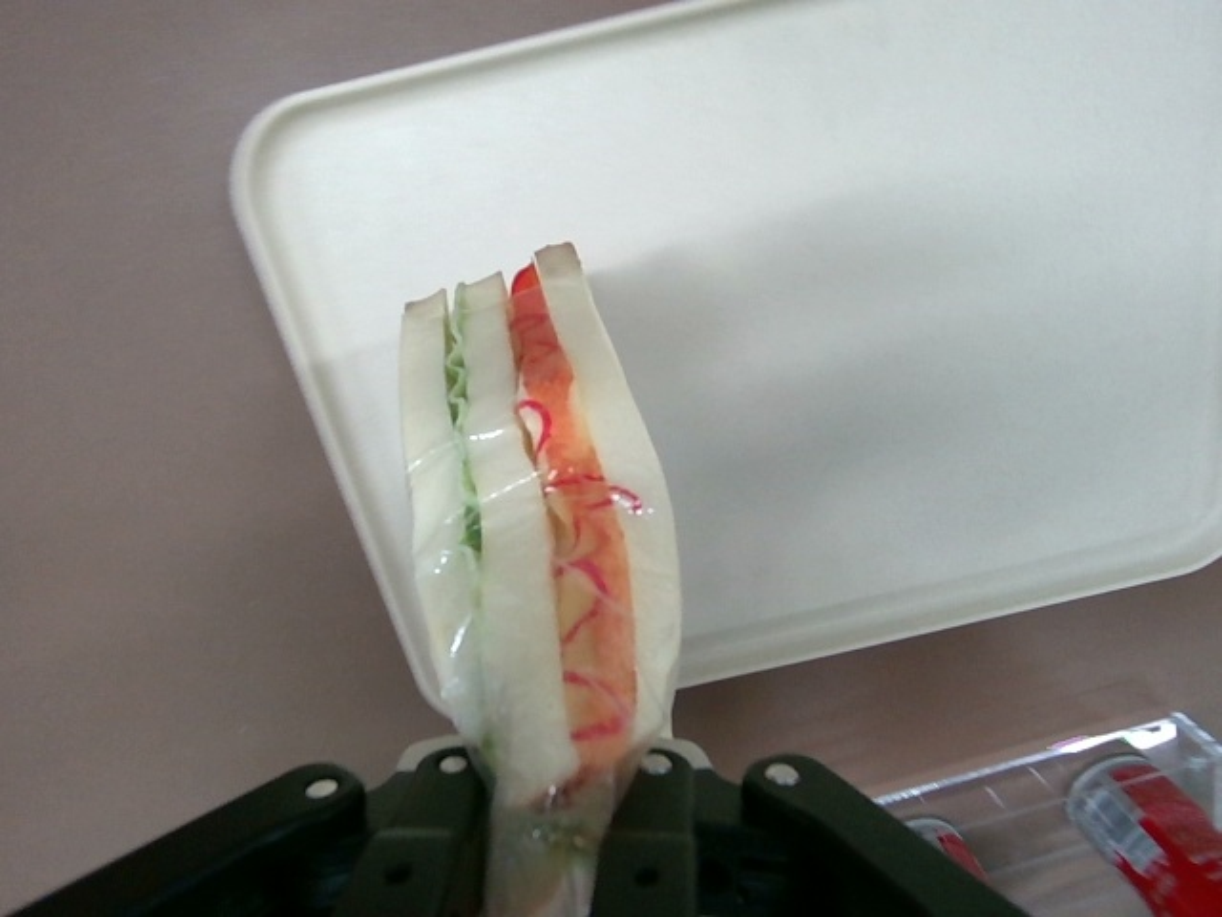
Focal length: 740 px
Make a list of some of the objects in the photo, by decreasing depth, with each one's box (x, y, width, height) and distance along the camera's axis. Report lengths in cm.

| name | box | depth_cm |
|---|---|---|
| clear plastic container | [878, 713, 344, 204] | 39.8 |
| red can | [1065, 755, 157, 162] | 36.3 |
| white tray | [233, 0, 989, 699] | 29.5 |

